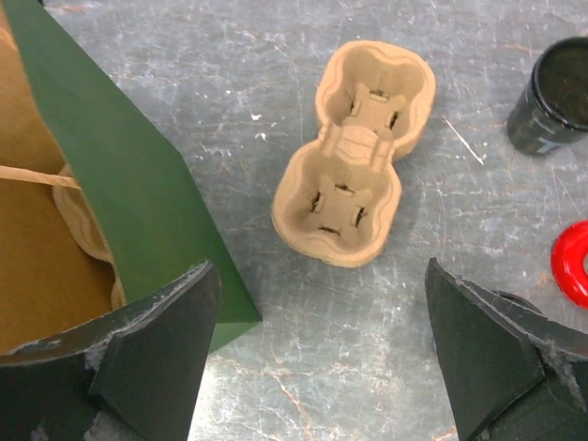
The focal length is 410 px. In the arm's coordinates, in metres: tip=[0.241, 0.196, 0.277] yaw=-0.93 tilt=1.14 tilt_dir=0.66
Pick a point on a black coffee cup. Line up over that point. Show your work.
Black coffee cup: pixel (580, 93)
Where the gripper would land: (336, 307)
Error right in the image: about 0.222 m
Error up in the image: about 0.182 m
Image right, in the arm's axes = (cos(yaw), sin(yaw)) = (cos(-0.93), sin(-0.93)) = (0.598, -0.802)
Image up, in the arm's axes = (-sin(yaw), cos(yaw)) = (0.802, 0.598)
Move = error right * image right + error up * image up = 0.222 * (0.598, -0.802) + 0.182 * (0.802, 0.598) = (0.279, -0.069) m
New position = tip + move = (0.241, 0.196) + (0.279, -0.069) = (0.520, 0.127) m
Distance to move = sqrt(0.279^2 + (-0.069)^2) = 0.287 m
Already lined up (within 0.02 m)? 0.287 >= 0.02, so no
